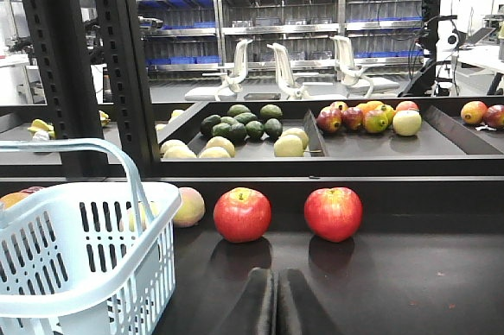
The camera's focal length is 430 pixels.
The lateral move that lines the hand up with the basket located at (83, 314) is 15.8cm to the left.
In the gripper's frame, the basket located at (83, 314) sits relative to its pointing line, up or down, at 15.3cm down.
